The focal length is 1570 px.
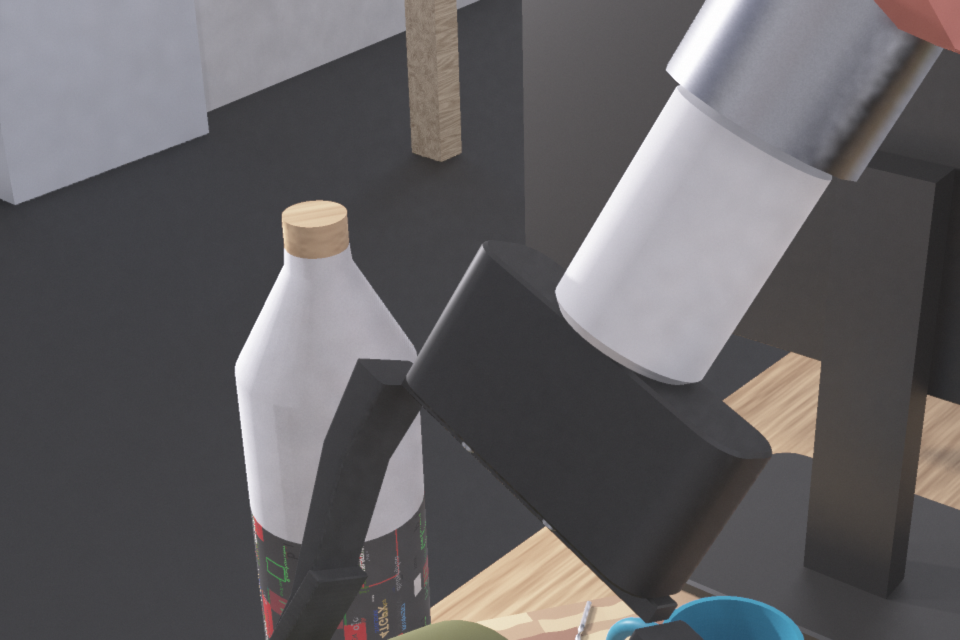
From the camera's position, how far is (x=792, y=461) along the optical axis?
1074mm

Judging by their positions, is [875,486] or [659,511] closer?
[659,511]

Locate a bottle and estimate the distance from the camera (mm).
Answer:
[297,417], 725 mm

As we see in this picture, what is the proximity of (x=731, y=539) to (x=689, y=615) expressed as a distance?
0.171 meters

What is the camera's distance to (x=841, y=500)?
932 millimetres

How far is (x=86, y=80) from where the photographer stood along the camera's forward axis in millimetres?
3779

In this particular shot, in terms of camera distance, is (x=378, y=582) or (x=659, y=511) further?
(x=378, y=582)

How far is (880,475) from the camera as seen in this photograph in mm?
907

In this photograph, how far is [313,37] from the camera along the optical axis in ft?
14.869

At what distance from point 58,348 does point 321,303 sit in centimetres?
250.1

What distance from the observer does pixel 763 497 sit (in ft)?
3.403

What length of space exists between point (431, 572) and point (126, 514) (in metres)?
0.538

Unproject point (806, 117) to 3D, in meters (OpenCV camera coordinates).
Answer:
(0.077, -0.048, 0.372)

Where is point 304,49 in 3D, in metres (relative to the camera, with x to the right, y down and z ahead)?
(-0.505, -0.779, 4.515)

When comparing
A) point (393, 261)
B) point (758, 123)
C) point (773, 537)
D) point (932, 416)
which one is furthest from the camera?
point (393, 261)

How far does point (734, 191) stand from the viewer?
0.384 m

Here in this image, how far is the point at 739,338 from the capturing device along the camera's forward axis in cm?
306.6

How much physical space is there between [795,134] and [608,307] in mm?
64
